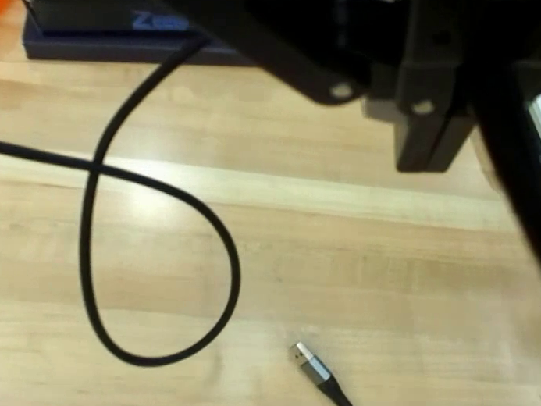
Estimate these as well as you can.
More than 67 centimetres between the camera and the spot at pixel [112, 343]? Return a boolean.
False

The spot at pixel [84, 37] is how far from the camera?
41.9 centimetres or so.

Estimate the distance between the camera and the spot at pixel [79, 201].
It's 38.2 centimetres away.

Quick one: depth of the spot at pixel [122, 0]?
That's 39.2 centimetres.

